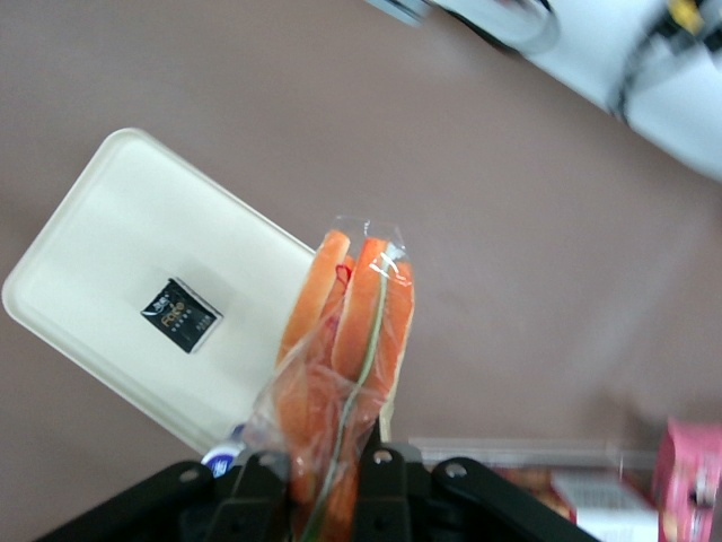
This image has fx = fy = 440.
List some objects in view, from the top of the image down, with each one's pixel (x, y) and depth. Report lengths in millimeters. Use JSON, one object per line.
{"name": "white rectangular tray", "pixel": [138, 217], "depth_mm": 518}
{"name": "small black packet", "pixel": [179, 313], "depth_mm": 485}
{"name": "pink box", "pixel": [687, 477], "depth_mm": 435}
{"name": "clear plastic container", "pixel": [602, 488], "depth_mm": 440}

